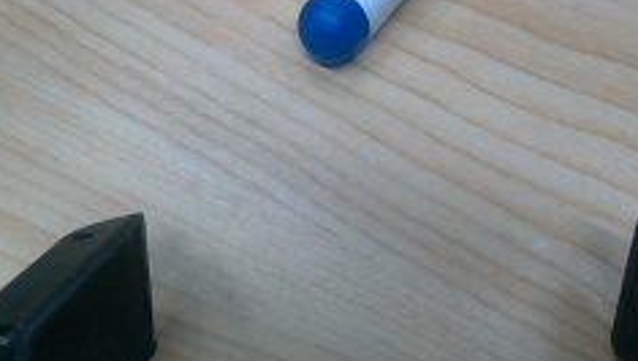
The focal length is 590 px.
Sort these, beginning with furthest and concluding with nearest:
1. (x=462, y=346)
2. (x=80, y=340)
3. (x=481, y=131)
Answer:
(x=481, y=131) > (x=462, y=346) > (x=80, y=340)

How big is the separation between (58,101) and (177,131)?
2.8 centimetres

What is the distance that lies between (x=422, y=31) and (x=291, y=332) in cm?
7.6

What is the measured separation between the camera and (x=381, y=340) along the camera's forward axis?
10.0 centimetres

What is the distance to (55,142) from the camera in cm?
12.3

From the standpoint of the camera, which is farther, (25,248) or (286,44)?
(286,44)

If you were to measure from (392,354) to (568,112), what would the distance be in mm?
65

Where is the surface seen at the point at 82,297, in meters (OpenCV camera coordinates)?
(-0.028, 0.014, 0.070)

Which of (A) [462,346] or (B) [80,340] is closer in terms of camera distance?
(B) [80,340]

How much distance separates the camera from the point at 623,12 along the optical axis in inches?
5.53

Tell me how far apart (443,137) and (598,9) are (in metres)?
0.054

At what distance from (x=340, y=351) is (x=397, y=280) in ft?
0.055

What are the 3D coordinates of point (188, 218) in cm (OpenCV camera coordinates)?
(-2.5, 0.7, 11.3)

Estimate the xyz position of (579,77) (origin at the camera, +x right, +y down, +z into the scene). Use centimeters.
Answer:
(5.7, -2.2, 13.0)

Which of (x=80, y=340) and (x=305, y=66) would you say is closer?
(x=80, y=340)

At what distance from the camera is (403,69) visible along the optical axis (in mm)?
132

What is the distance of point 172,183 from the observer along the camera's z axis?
0.118m

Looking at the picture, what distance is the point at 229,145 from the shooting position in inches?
4.81

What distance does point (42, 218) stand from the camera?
0.114 m

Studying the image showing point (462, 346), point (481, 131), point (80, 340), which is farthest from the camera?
point (481, 131)

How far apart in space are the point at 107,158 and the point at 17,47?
0.040 m

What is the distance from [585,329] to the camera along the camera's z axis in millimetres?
101

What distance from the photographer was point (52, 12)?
0.468 feet
